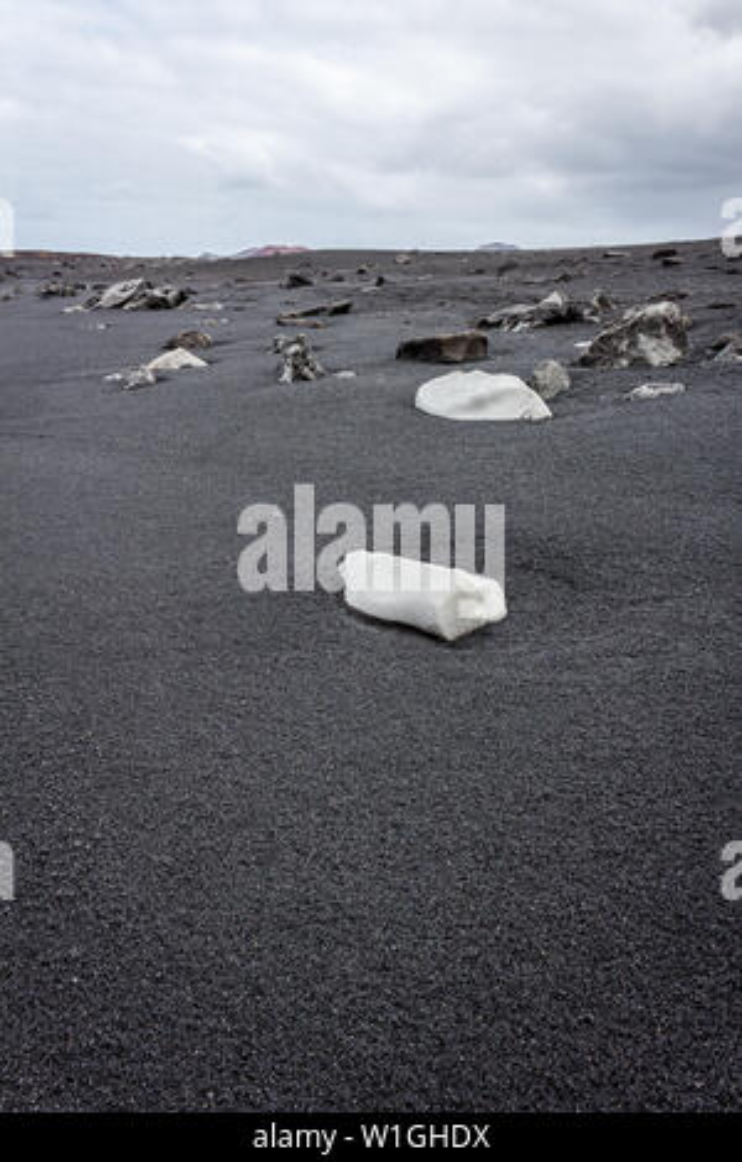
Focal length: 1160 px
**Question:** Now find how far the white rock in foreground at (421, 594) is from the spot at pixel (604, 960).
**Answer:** About 96 cm, straight-line.

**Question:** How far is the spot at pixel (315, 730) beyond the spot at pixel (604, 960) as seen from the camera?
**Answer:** Something like 44 cm.

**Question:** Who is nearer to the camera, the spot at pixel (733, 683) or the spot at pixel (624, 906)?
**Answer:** It's the spot at pixel (624, 906).

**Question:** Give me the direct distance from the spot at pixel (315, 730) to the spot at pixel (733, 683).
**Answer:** Close to 84 cm.

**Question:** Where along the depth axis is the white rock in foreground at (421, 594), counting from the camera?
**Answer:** The camera is 254 cm from the white rock in foreground at (421, 594).

